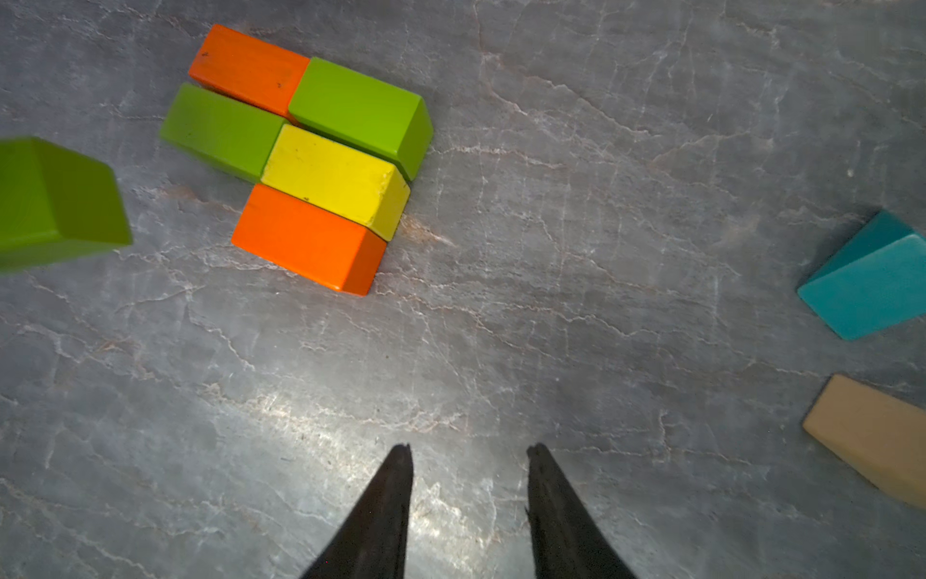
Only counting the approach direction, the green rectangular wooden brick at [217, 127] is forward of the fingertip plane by 0.112 metres.
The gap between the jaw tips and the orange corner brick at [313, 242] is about 0.110 metres.
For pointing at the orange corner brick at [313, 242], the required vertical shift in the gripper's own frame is up.
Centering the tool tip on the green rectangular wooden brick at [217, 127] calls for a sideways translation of 0.124 metres left.
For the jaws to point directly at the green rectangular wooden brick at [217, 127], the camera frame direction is up.
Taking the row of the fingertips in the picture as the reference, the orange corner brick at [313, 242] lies above it.
